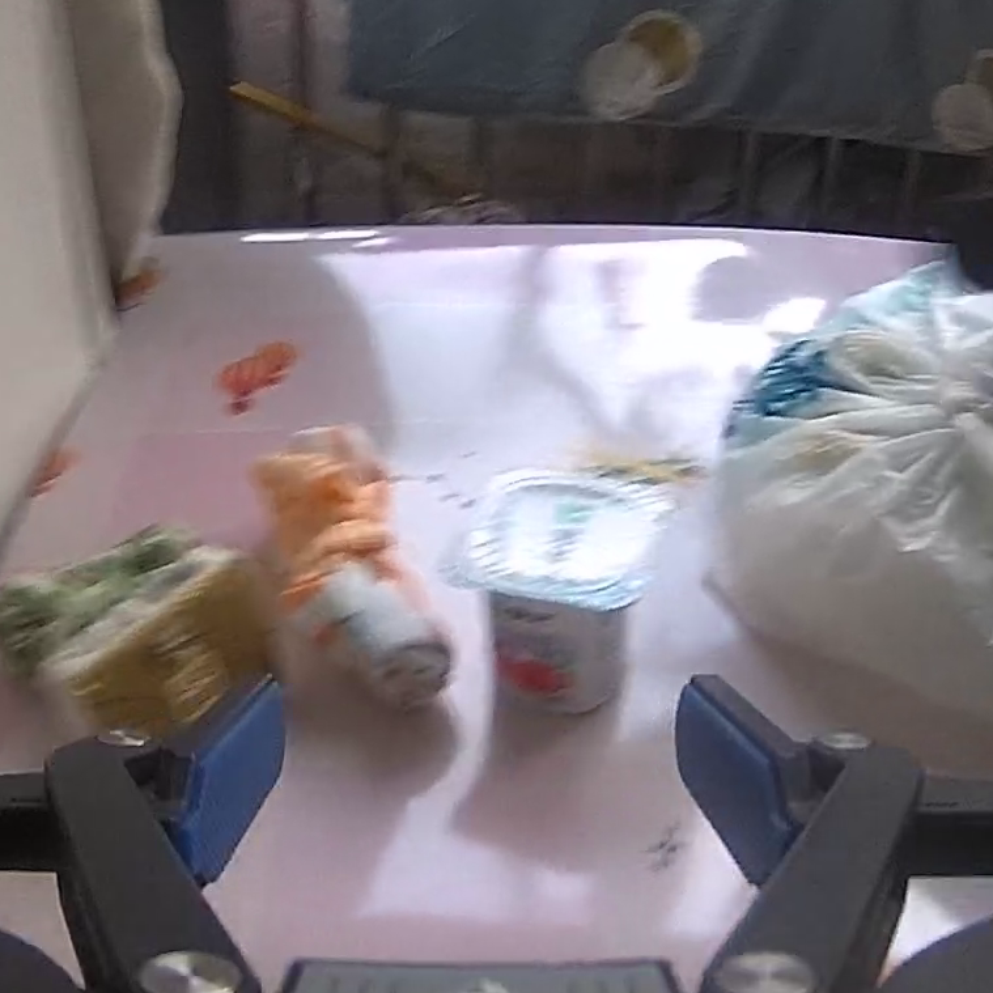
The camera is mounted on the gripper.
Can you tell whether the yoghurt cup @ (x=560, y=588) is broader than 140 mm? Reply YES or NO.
NO

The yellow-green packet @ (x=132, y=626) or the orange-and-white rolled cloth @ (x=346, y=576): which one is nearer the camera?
Checking the yellow-green packet @ (x=132, y=626) against the orange-and-white rolled cloth @ (x=346, y=576), the one with less depth is the yellow-green packet.

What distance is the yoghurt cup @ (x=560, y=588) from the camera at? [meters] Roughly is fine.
In camera coordinates, the yoghurt cup @ (x=560, y=588) has a depth of 0.29 m.

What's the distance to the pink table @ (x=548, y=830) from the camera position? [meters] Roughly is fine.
The pink table @ (x=548, y=830) lies at roughly 0.28 m from the camera.

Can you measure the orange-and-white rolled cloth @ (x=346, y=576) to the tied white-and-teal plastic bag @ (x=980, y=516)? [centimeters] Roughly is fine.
The actual distance between the orange-and-white rolled cloth @ (x=346, y=576) and the tied white-and-teal plastic bag @ (x=980, y=516) is close to 22 cm.

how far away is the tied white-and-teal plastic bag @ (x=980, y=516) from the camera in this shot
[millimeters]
The distance from the camera to the tied white-and-teal plastic bag @ (x=980, y=516) is 308 mm.

